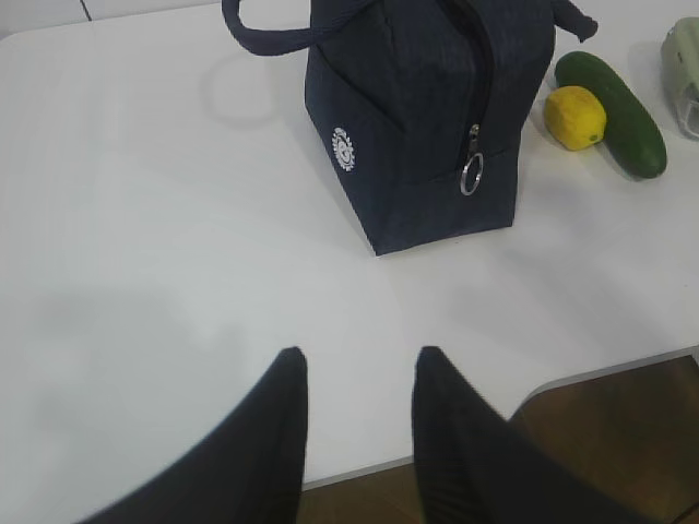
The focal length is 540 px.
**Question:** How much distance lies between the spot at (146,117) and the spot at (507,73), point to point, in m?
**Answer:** 0.350 m

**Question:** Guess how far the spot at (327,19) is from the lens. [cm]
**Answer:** 33.9 cm

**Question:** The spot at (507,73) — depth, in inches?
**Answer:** 12.6 in

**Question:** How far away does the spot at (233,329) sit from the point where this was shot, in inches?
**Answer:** 15.2 in

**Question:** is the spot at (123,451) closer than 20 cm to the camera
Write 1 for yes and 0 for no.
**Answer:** 0

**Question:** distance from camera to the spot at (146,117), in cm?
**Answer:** 51.8 cm

